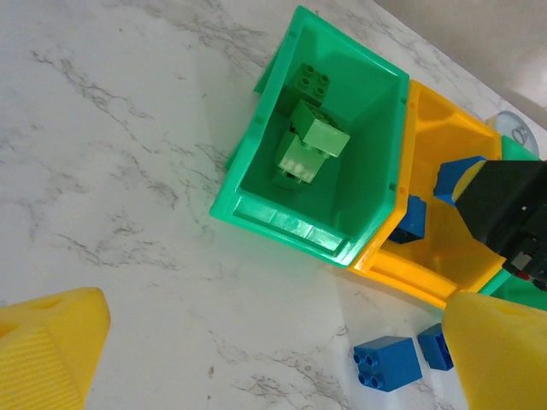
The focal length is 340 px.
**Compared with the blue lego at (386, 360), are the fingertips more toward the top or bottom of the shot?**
Top

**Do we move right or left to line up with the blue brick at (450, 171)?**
Right

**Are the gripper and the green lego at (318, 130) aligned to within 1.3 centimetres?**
No

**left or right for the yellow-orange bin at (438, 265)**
Right

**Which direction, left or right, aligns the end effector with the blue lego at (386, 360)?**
Right

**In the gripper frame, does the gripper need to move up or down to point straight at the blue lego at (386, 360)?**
Down

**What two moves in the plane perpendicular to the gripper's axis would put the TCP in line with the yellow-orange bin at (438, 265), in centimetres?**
Right by 16.1 centimetres and down by 14.4 centimetres

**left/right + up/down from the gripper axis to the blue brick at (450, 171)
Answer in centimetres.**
Right by 15.1 centimetres and down by 4.5 centimetres

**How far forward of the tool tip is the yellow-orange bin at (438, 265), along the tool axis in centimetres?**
19.3 centimetres

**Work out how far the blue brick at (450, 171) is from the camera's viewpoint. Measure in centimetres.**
28.9 centimetres

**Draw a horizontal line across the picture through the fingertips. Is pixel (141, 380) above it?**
No

